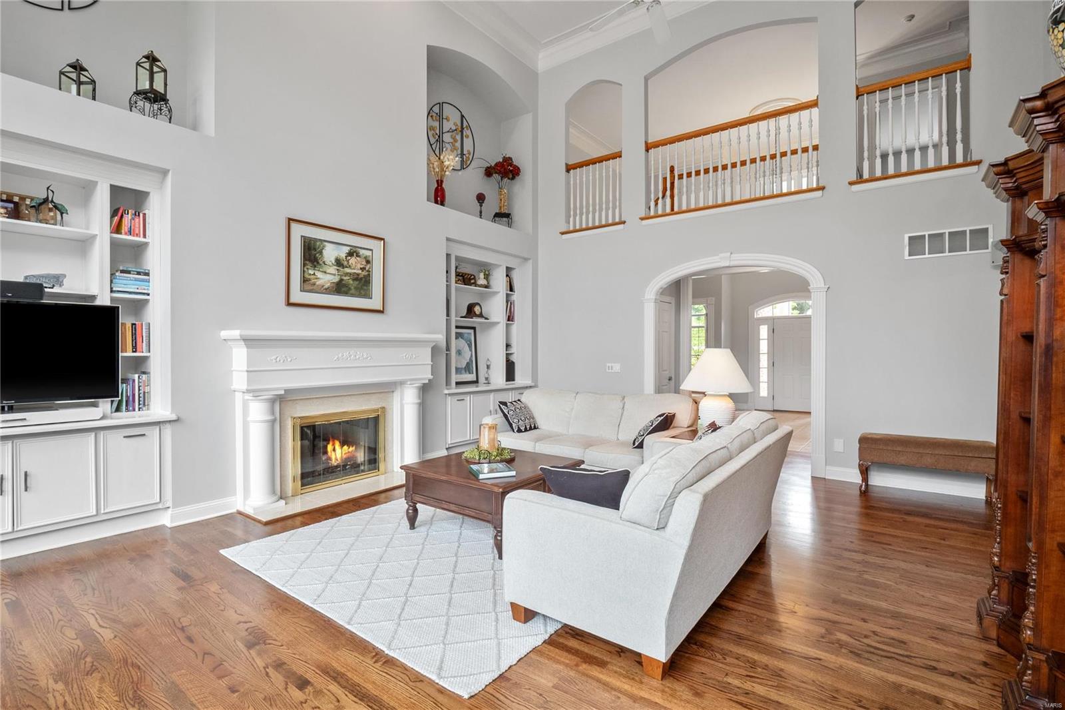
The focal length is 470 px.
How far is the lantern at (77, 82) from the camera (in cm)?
328.8
